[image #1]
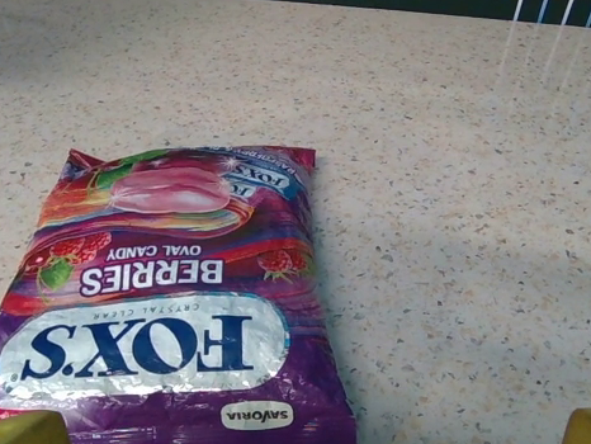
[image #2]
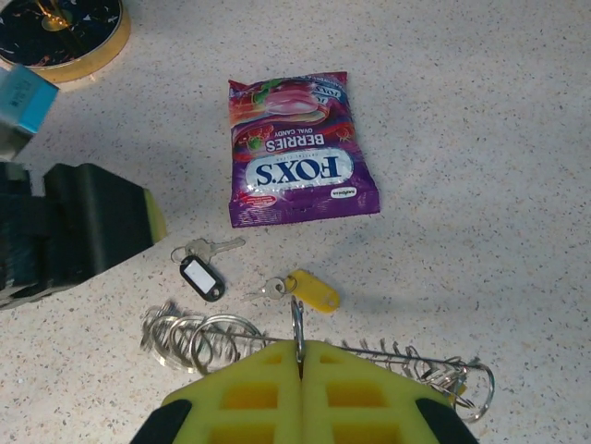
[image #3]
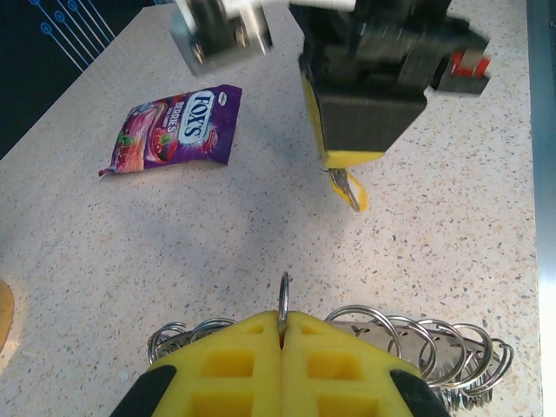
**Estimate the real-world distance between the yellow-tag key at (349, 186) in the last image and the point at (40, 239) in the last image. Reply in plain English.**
My estimate is 37.4 centimeters.

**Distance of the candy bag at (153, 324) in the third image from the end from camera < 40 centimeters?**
yes

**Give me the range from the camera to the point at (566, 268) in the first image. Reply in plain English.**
Roughly 21.8 centimeters.

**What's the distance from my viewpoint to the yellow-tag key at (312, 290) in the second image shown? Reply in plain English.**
It's roughly 30.7 centimeters from the lens.

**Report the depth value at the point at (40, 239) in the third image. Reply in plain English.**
Approximately 39.9 centimeters.

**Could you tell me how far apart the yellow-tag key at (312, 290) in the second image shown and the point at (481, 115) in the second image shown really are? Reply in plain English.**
Approximately 25.7 centimeters.

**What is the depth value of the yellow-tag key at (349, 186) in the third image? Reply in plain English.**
The yellow-tag key at (349, 186) in the third image sits about 23.4 centimeters away.

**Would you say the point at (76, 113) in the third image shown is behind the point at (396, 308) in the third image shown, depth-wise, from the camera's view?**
yes

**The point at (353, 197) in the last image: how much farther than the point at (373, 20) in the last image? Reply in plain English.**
Roughly 10.9 centimeters farther from the camera.

